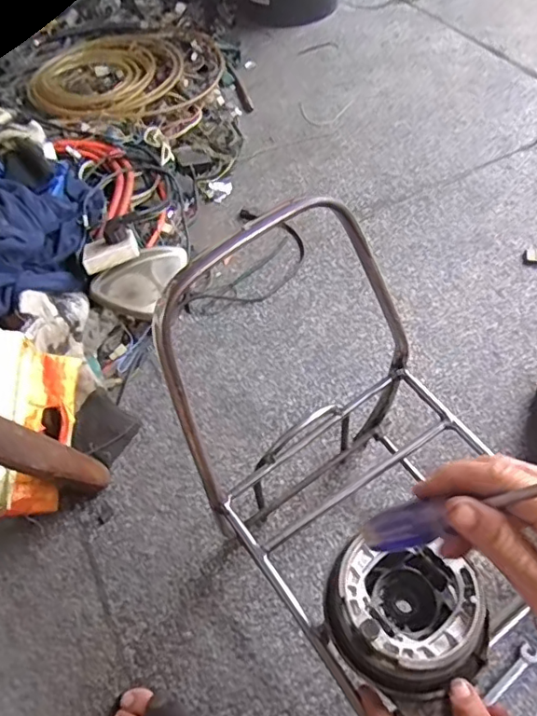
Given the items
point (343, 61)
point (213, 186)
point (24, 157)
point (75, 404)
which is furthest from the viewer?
point (343, 61)

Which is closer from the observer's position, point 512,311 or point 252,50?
point 512,311

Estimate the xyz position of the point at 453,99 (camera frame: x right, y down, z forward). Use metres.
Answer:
(0.420, -0.587, 1.225)

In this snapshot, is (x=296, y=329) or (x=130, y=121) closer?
(x=296, y=329)

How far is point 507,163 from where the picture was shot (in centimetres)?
108.7

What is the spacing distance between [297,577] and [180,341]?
0.41 metres

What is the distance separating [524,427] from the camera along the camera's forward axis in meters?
0.76

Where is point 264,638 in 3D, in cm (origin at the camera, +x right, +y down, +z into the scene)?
(-0.5, 33.0, 63.6)

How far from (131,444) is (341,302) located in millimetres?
409

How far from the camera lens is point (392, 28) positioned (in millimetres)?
1440

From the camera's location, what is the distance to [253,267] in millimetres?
978

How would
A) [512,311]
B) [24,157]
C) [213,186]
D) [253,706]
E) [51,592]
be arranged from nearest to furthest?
[253,706], [51,592], [512,311], [24,157], [213,186]

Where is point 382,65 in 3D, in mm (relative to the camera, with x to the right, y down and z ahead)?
(281, -720, 1330)

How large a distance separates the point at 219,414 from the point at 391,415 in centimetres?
25.3

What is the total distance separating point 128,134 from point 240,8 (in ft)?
2.33

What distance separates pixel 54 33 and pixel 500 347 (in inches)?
56.60

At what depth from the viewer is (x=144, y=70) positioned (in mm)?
1337

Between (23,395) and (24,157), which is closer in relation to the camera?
(23,395)

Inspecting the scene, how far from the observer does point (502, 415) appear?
771mm

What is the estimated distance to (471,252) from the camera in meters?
0.95

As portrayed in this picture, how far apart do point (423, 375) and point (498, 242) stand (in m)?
0.32

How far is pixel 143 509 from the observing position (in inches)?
28.84

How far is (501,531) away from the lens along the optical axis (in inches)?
10.19
